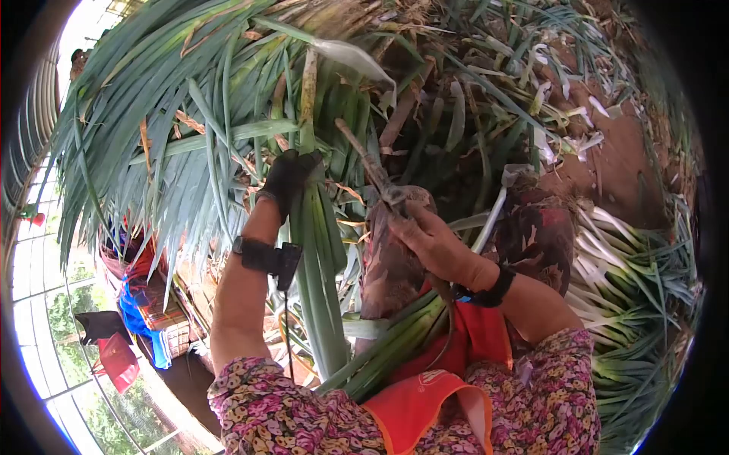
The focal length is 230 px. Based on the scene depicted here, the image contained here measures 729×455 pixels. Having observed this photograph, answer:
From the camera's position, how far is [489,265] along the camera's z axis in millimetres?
242

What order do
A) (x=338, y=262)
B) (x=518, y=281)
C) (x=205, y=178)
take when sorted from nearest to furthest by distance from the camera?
(x=518, y=281) → (x=338, y=262) → (x=205, y=178)

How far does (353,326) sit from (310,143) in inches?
12.00

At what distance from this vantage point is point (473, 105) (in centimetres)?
55.7

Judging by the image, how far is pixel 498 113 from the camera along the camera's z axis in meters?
0.520

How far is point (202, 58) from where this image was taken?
0.954 ft

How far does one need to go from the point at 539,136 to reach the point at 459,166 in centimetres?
31.3

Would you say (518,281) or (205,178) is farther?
(205,178)

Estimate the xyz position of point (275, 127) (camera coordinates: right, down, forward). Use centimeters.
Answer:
(-14.4, -18.0, 36.7)

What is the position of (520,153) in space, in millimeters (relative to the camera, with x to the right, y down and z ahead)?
(508, -236, 562)

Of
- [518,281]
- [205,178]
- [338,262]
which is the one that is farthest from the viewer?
[205,178]

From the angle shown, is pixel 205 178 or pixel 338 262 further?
pixel 205 178

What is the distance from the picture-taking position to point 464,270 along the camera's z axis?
0.245 metres

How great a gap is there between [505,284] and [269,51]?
60.7 centimetres

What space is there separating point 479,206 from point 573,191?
41.2 centimetres

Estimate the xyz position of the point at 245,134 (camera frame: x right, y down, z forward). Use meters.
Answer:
(-0.209, -0.181, 0.380)

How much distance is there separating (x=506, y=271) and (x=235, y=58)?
63.4 cm

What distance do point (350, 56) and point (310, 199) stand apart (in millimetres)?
332

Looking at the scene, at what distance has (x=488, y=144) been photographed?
56.6cm

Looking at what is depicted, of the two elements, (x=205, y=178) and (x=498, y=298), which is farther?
(x=205, y=178)

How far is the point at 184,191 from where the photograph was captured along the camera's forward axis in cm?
40.5

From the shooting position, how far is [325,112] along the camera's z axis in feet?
1.459

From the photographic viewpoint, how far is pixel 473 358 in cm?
29.7
